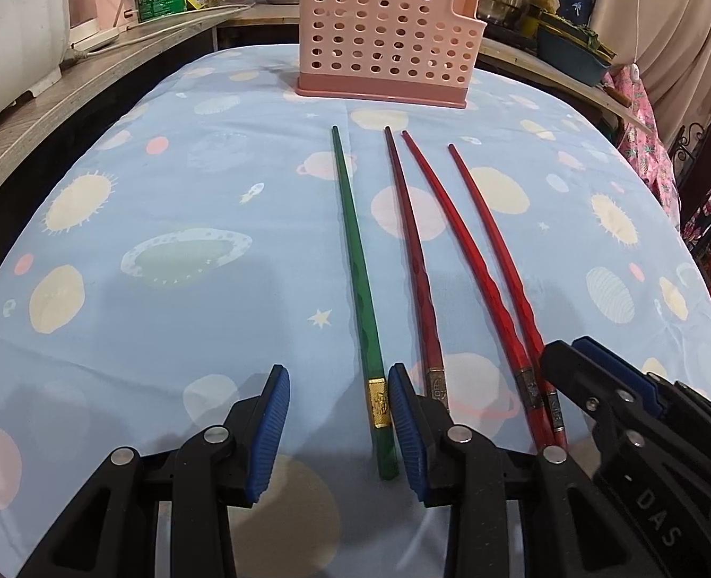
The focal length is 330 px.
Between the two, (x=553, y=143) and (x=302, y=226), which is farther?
(x=553, y=143)

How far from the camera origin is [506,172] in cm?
23.4

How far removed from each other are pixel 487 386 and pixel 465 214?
0.110m

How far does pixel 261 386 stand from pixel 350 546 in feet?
0.239

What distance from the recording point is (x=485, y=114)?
0.305 m

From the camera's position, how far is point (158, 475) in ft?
0.203

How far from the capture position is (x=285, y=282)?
0.153m

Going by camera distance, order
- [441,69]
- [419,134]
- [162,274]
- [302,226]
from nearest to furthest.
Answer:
[162,274]
[302,226]
[419,134]
[441,69]

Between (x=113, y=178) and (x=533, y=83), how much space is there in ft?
2.760

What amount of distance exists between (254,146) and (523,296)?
20.5 centimetres

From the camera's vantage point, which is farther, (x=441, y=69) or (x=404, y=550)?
(x=441, y=69)

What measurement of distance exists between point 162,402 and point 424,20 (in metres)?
0.348

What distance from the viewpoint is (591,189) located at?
25.0cm

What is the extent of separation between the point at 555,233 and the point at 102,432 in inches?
11.35

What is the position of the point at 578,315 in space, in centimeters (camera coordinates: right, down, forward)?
(13.4, 1.6, 16.2)

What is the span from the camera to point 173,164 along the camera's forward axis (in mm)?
199

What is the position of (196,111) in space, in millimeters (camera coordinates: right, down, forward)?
(-148, -168, 248)

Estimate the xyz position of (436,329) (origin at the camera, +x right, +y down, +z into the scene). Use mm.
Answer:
(37, 18, 144)

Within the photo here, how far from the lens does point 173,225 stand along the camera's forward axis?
0.166m

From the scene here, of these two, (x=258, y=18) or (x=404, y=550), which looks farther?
(x=258, y=18)

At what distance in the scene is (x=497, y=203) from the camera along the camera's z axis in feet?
0.684

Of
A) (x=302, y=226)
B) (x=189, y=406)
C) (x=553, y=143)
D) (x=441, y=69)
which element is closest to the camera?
(x=189, y=406)

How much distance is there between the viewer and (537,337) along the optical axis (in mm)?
146
